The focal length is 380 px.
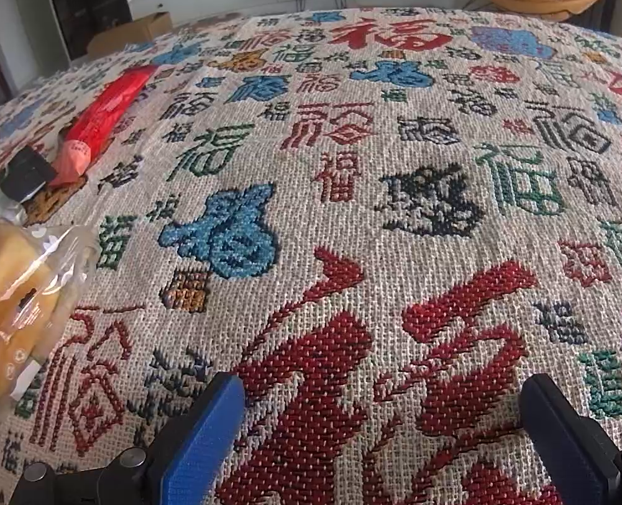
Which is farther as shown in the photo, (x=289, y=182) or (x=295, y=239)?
(x=289, y=182)

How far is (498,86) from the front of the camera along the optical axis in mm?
232

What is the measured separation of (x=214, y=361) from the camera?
0.128 m

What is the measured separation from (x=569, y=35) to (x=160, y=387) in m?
0.517

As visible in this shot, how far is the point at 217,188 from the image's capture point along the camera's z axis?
0.191 m

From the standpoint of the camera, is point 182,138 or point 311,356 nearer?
point 311,356

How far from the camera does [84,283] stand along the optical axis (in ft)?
0.539

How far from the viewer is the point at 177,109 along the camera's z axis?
0.267 meters

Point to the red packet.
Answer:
(109, 112)

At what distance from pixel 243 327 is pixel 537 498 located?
112 mm

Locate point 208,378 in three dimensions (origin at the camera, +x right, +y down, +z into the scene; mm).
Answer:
(-36, 42, 124)

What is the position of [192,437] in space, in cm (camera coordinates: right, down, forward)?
(-2.9, 4.2, 8.0)

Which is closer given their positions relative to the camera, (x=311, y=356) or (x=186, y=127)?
(x=311, y=356)

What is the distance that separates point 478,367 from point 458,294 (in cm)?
2.9

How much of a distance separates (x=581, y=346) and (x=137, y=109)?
342mm

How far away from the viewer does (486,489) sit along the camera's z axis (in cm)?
8.5

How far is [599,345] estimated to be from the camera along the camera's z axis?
0.343ft

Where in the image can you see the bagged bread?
[4, 305]

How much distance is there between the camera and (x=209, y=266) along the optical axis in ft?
0.515
